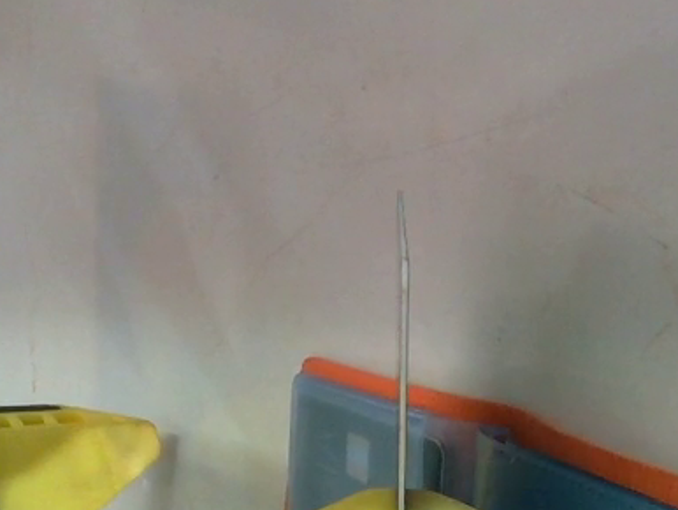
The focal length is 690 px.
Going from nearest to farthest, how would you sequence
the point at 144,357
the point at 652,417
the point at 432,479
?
1. the point at 652,417
2. the point at 432,479
3. the point at 144,357

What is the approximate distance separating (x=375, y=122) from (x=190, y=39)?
4.67 inches

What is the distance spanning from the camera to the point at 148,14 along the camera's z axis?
0.300 m

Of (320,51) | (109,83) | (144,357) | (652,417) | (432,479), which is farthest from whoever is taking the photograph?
(109,83)

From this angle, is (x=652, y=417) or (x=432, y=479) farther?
(x=432, y=479)

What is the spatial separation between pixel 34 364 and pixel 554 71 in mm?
368

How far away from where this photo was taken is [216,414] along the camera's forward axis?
237 millimetres

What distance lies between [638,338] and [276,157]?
0.129 meters

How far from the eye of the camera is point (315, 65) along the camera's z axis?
0.201m

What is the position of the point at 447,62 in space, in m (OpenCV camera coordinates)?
(0.025, -0.044, 0.159)

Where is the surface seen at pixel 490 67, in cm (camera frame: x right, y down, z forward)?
(3.3, -4.0, 14.9)

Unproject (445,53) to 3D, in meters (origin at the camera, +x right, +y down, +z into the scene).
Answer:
(0.025, -0.046, 0.160)

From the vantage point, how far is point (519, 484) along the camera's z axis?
0.128 metres

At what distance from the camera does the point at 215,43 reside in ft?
0.823

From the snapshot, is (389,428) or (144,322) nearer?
(389,428)

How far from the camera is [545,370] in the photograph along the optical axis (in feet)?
0.438

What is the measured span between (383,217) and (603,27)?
6.9 cm

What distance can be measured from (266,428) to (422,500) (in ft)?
0.438

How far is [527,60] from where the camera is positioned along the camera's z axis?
0.463 feet

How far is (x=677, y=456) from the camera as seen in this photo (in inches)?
4.39

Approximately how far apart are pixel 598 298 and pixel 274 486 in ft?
0.405

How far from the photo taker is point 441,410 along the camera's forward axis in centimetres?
15.1

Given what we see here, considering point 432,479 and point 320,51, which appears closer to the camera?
point 432,479
